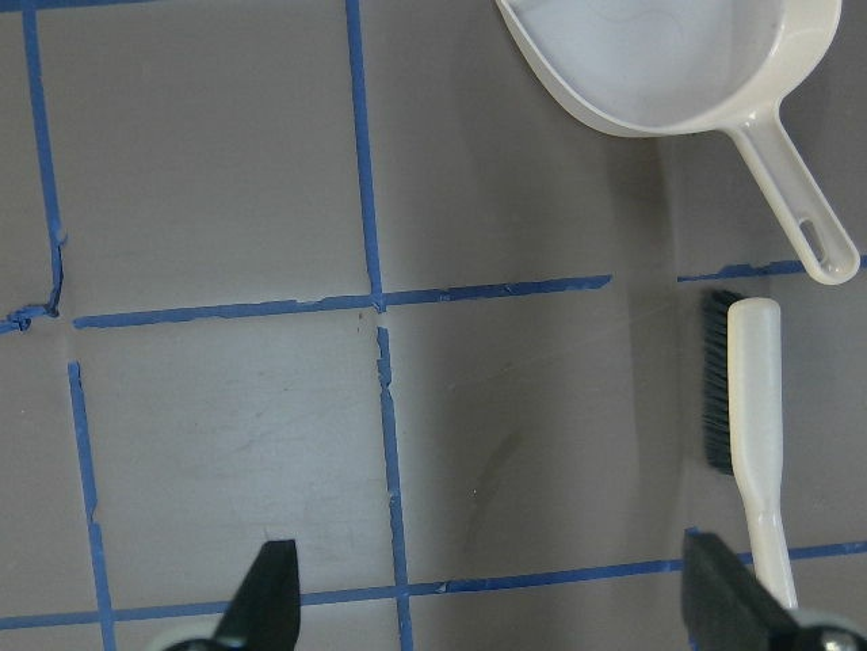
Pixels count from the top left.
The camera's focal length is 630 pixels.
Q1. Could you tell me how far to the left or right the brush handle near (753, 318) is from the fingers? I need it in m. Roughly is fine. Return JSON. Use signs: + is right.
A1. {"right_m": 0.21}

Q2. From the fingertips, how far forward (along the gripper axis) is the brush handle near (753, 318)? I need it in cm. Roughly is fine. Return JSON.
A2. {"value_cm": 30}

